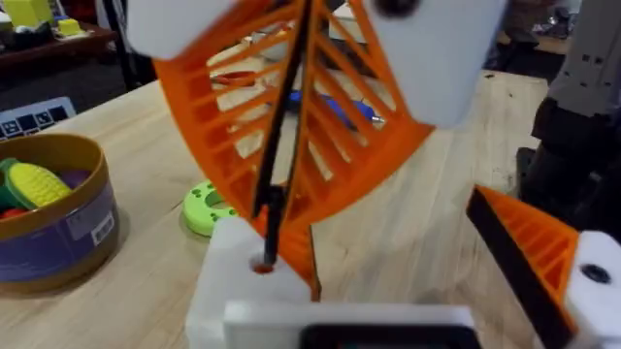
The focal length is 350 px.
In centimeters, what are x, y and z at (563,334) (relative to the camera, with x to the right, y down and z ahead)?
(9.3, 5.7, 12.8)

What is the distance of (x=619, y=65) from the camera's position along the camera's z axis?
0.33 metres

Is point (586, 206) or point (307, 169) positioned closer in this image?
point (307, 169)

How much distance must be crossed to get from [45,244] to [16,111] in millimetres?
1352

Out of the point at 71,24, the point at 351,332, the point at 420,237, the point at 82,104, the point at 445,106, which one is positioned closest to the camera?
the point at 351,332

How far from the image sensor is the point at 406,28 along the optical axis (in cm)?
9.7

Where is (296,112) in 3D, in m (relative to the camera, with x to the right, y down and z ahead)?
(-0.020, -0.118, 0.638)

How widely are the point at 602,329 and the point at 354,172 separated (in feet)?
0.32

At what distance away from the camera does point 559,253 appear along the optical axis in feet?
0.51

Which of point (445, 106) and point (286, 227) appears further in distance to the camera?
point (286, 227)

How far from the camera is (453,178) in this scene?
0.49 meters

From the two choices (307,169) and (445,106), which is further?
(307,169)

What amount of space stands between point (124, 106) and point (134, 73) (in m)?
2.55

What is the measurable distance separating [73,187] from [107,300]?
11.8cm

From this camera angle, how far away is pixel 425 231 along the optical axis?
1.339 ft

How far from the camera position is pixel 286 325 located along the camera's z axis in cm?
9.1

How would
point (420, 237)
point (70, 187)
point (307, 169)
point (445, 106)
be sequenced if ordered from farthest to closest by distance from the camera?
point (420, 237), point (70, 187), point (307, 169), point (445, 106)

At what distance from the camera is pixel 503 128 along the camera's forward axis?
2.036ft

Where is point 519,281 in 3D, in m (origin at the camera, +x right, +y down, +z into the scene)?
(0.093, 0.045, 0.155)

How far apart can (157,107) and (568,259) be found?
0.65 meters

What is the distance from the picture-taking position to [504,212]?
177 millimetres

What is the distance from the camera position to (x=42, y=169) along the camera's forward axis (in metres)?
0.33

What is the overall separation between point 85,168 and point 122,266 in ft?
0.38
